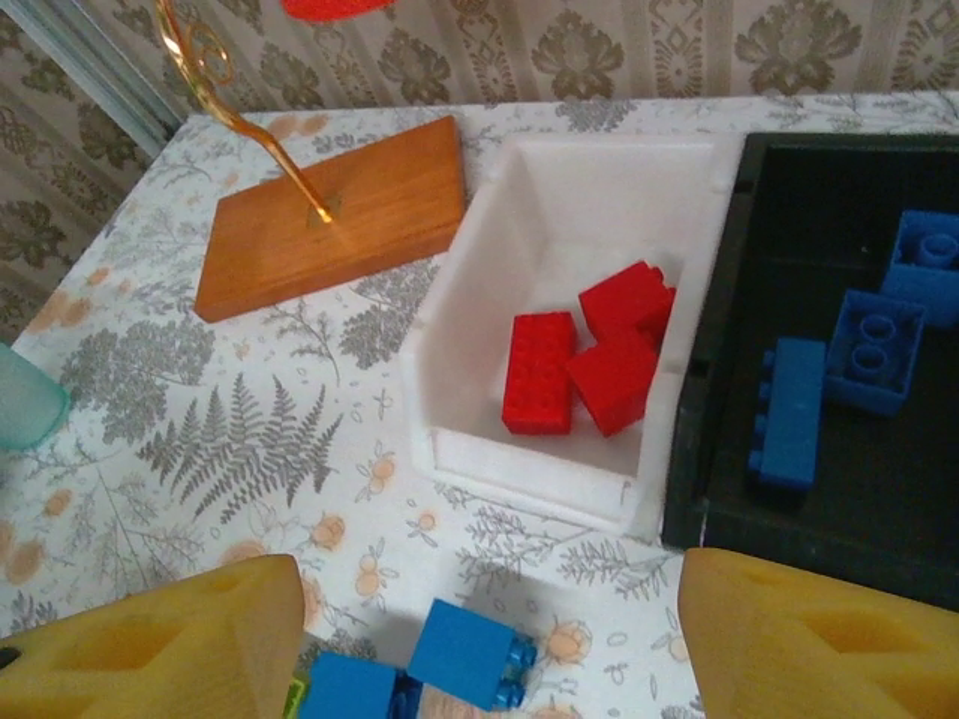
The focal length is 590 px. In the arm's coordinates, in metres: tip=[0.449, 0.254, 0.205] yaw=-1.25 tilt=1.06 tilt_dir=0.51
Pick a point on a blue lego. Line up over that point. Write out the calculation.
Blue lego: pixel (468, 655)
Spot straight below the gripper: (631, 680)
Offset right in the picture ≈ -0.060 m
Offset up in the picture ≈ 0.009 m
Picture right, in the arm's axes = (cos(yaw), sin(yaw)) = (cos(-1.25), sin(-1.25)) = (0.315, -0.949)
Picture up, in the arm's axes = (-sin(yaw), cos(yaw)) = (0.949, 0.315)
Move = offset right × picture right + offset up × picture up = -0.060 × (0.315, -0.949) + 0.009 × (0.949, 0.315) = (-0.010, 0.060) m
Goal = tip + move = (0.449, 0.254) + (-0.010, 0.060) = (0.439, 0.314) m
Distance to move = √((-0.010)² + 0.060²) = 0.061 m
Lined up to begin with (within 0.02 m)? 0.061 ≥ 0.02, so no
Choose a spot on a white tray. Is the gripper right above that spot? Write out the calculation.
White tray: pixel (571, 208)
Spot straight below the gripper: (631, 680)
Offset right in the picture ≈ 0.006 m (as if seen from straight overhead; perspective puts the point's pixel left of the landing spot)
Offset up in the picture ≈ 0.235 m
Picture right, in the arm's axes = (cos(yaw), sin(yaw)) = (cos(-1.25), sin(-1.25)) = (0.315, -0.949)
Picture up, in the arm's axes = (-sin(yaw), cos(yaw)) = (0.949, 0.315)
Move = offset right × picture right + offset up × picture up = 0.006 × (0.315, -0.949) + 0.235 × (0.949, 0.315) = (0.225, 0.068) m
Goal = tip + move = (0.449, 0.254) + (0.225, 0.068) = (0.674, 0.322) m
Distance to move = √(0.225² + 0.068²) = 0.235 m
Lined up (within 0.02 m)? 0.235 ≥ 0.02, so no
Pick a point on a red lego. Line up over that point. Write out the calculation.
Red lego: pixel (537, 397)
Spot straight below the gripper: (631, 680)
Offset right in the picture ≈ -0.024 m
Offset up in the picture ≈ 0.123 m
Picture right, in the arm's axes = (cos(yaw), sin(yaw)) = (cos(-1.25), sin(-1.25)) = (0.315, -0.949)
Picture up, in the arm's axes = (-sin(yaw), cos(yaw)) = (0.949, 0.315)
Move = offset right × picture right + offset up × picture up = -0.024 × (0.315, -0.949) + 0.123 × (0.949, 0.315) = (0.109, 0.062) m
Goal = tip + move = (0.449, 0.254) + (0.109, 0.062) = (0.558, 0.316) m
Distance to move = √(0.109² + 0.062²) = 0.125 m
Lined up to begin with (within 0.02 m)? 0.125 ≥ 0.02, so no
